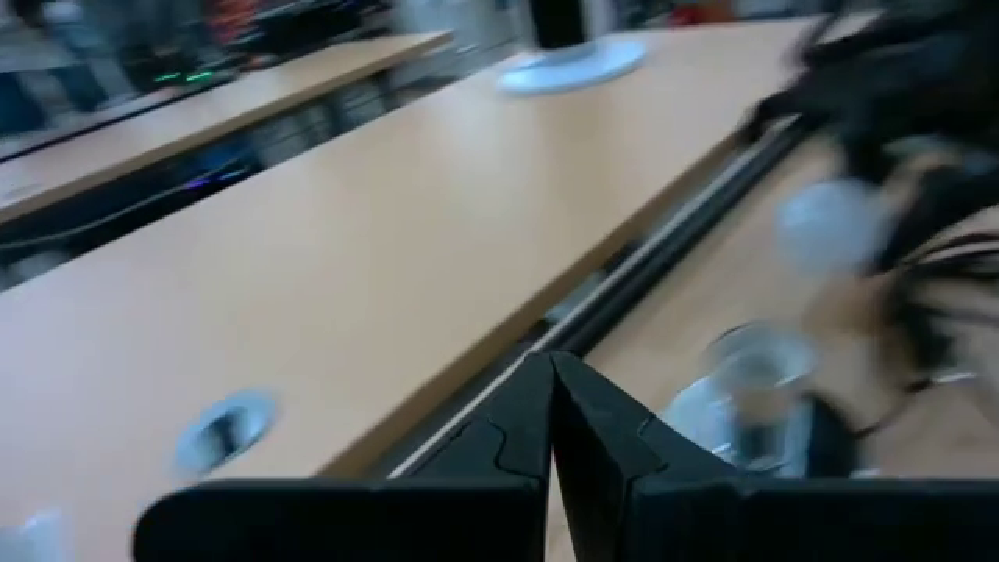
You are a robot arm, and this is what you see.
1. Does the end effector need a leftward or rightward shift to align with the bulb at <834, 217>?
right
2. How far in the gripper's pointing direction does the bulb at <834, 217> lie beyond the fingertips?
18.7 centimetres
